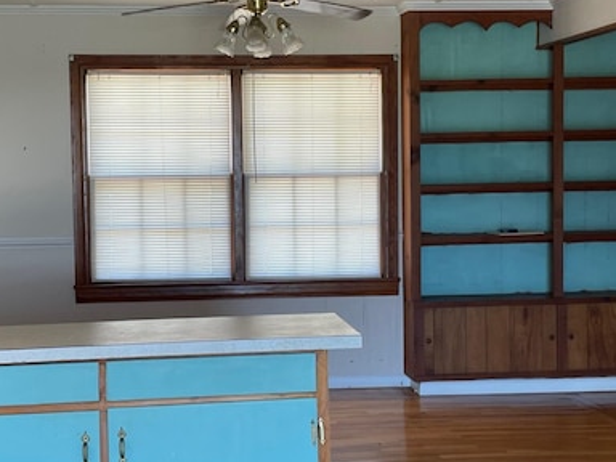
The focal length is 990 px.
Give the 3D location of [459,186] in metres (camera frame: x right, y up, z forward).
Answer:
(1.03, 0.30, 6.77)

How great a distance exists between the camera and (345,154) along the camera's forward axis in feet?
22.5

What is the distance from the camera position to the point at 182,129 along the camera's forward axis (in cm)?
668

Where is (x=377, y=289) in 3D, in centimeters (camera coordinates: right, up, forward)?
(48, -41, 687)

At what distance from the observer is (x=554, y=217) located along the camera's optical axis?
22.6 ft

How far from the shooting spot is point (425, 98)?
271 inches

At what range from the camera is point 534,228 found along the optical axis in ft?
23.1

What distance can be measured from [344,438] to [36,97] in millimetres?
3011

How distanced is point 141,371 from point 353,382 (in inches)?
152

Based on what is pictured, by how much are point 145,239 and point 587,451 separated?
3136 millimetres

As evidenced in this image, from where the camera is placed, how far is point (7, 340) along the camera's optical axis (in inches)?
129

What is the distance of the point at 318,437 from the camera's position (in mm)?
3336

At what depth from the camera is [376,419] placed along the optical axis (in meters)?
6.06

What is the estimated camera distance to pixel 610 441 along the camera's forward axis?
18.2 feet

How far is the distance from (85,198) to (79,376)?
3573mm

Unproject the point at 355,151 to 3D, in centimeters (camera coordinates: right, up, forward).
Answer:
(33, 55, 688)

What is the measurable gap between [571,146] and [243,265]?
245cm

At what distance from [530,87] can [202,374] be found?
4.32 metres
